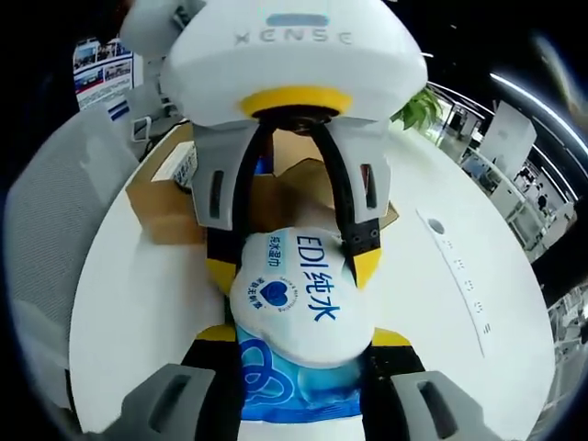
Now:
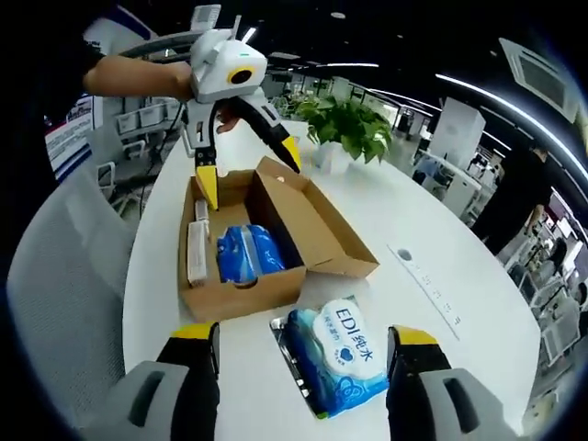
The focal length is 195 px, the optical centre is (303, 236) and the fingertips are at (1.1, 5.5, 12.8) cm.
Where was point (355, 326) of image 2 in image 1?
[320, 259]
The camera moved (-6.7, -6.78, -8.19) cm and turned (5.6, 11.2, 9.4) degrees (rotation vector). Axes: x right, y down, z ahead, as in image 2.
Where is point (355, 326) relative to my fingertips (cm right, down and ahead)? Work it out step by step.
Same point in image 1: (320, 259)
Lens distortion: too large to triangulate
Depth by eye ≈ 21.0 cm
Right of the camera ≈ 6.2 cm
Down from the camera ≈ 10.8 cm
Offset = (right, down, depth) - fingertips = (6.2, 10.8, 21.0) - (1.1, 5.5, 12.8) = (5.1, 5.3, 8.2) cm
Between the fingers? no
